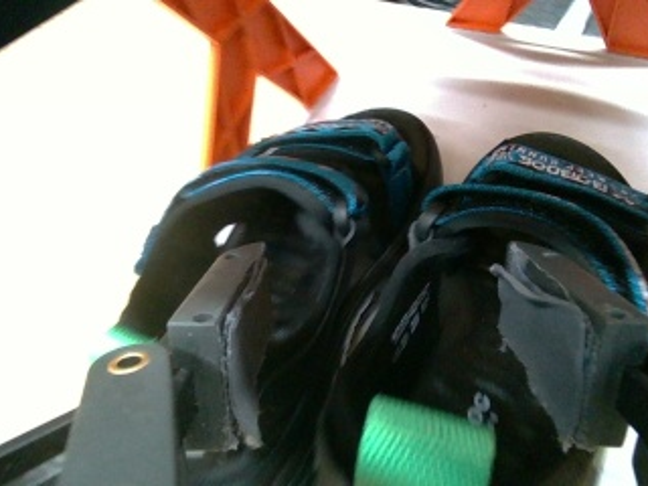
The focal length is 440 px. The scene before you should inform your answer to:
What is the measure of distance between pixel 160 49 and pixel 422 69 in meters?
0.216

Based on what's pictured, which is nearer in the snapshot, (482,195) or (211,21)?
(482,195)

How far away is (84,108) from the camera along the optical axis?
1.071ft

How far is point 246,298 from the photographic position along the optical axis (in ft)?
0.268

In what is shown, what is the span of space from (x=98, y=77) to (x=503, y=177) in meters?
0.327

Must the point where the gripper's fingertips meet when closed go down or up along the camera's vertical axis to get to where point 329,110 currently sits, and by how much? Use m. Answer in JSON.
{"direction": "up", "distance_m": 0.088}

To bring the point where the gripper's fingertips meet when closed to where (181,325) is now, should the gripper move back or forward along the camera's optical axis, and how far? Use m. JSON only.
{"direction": "back", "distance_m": 0.041}

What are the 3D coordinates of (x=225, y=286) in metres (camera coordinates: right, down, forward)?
(-0.018, 0.008, 0.082)

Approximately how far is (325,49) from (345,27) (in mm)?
31

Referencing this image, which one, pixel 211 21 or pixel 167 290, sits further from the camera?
pixel 211 21

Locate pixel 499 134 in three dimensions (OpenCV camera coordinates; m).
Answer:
(0.098, -0.061, 0.241)

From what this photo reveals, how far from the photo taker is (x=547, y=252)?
9.3cm

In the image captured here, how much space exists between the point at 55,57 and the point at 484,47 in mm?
343

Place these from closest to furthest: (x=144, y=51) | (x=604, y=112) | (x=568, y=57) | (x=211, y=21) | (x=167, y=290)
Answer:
(x=167, y=290) < (x=211, y=21) < (x=604, y=112) < (x=568, y=57) < (x=144, y=51)

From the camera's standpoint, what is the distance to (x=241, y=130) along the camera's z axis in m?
0.218

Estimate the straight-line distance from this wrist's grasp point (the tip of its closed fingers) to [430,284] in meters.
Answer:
0.017

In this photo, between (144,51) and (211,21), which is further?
(144,51)

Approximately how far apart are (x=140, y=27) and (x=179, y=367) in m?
0.402

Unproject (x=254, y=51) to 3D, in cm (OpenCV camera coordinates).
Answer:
(-3.2, -8.9, 20.6)

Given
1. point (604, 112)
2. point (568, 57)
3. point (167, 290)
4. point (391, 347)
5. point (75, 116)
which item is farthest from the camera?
point (75, 116)

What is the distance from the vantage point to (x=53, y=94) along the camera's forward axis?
0.344 metres

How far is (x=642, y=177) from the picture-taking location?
0.211 metres

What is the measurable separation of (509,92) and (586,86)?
1.75 inches

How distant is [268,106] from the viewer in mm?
277

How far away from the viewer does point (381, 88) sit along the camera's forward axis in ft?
0.908

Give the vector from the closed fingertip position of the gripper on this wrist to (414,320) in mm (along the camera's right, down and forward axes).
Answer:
(8, 14, 4)

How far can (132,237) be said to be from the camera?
0.805 feet
